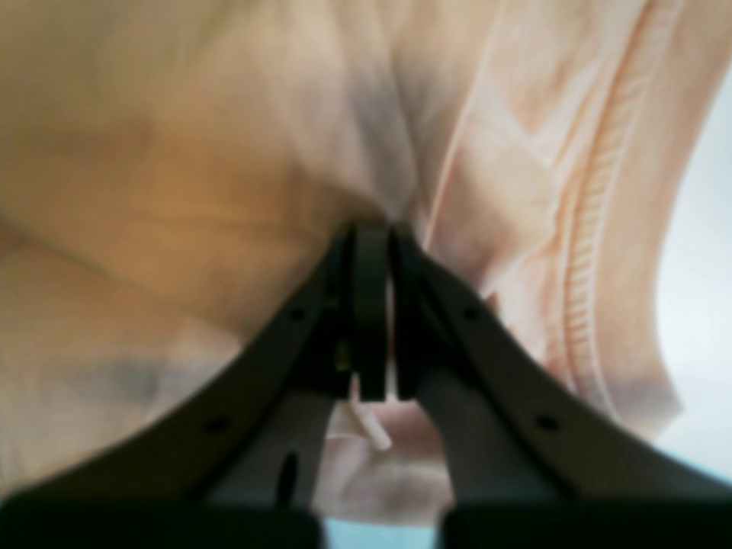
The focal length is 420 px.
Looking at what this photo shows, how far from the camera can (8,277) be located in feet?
0.398

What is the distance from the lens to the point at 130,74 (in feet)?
0.311

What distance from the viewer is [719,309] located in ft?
0.355

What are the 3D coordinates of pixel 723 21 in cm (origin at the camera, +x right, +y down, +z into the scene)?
(7.5, -5.3, 8.4)

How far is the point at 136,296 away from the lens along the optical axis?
0.388 feet

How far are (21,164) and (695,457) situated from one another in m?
0.209

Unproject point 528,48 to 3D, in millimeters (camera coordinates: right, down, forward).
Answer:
(35, -48, 87)

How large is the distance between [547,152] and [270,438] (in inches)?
3.34

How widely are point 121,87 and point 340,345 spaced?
76mm

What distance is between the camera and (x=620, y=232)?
0.103m

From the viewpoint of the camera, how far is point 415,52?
86 millimetres

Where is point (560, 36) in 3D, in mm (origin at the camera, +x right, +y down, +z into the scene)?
(41, -50, 86)

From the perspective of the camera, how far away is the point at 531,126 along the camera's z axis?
0.308 ft

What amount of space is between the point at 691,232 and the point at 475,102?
0.065 metres

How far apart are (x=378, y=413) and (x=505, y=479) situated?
6.4cm

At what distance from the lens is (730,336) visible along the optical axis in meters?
0.111

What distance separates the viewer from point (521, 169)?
97 millimetres

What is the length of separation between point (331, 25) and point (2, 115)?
0.082 metres
